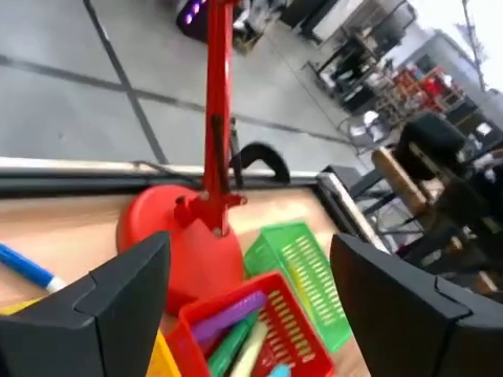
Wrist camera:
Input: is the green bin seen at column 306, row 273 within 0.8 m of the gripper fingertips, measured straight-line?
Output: Yes
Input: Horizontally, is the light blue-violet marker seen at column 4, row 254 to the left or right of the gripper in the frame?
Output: Left
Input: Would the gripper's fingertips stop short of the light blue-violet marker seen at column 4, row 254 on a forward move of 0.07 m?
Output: Yes
